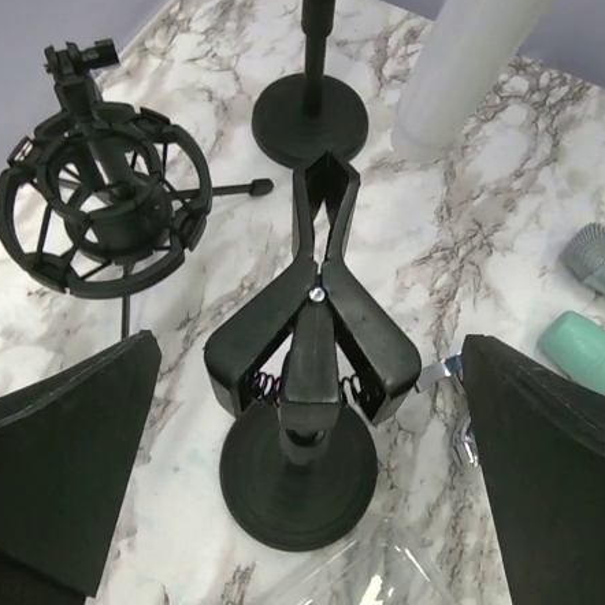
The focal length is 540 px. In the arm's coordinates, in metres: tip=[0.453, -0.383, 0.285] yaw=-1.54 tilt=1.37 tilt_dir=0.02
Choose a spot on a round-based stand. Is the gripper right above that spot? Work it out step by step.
Round-based stand: at (294, 508)
Spot straight below the gripper: (313, 350)
Gap right in the picture ≈ -0.004 m
Gap up in the picture ≈ -0.017 m
Picture right, in the arm's axes = (cos(yaw), sin(yaw)) = (cos(-1.54), sin(-1.54)) = (0.031, -1.000)
Picture up, in the arm's axes = (-sin(yaw), cos(yaw)) = (1.000, 0.031)
Move = gap right × picture right + gap up × picture up = -0.004 × (0.031, -1.000) + (-0.017) × (1.000, 0.031) = (-0.017, 0.003) m
Target = tip + move = (0.453, -0.383) + (-0.017, 0.003) = (0.436, -0.380) m
Length of the move = √((-0.017)² + 0.003²) = 0.017 m
Lined up (within 0.02 m)? 0.017 < 0.02, so yes
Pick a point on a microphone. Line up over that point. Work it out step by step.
Microphone: at (601, 259)
Spot straight below the gripper: (313, 350)
Gap right in the picture ≈ 0.236 m
Gap up in the picture ≈ 0.168 m
Picture right, in the arm's axes = (cos(yaw), sin(yaw)) = (cos(-1.54), sin(-1.54)) = (0.031, -1.000)
Picture up, in the arm's axes = (-sin(yaw), cos(yaw)) = (1.000, 0.031)
Move = gap right × picture right + gap up × picture up = 0.236 × (0.031, -1.000) + 0.168 × (1.000, 0.031) = (0.175, -0.231) m
Target = tip + move = (0.453, -0.383) + (0.175, -0.231) = (0.628, -0.614) m
Length of the move = √(0.175² + (-0.231)²) = 0.290 m
Lined up to begin with (within 0.02 m)? 0.290 ≥ 0.02, so no
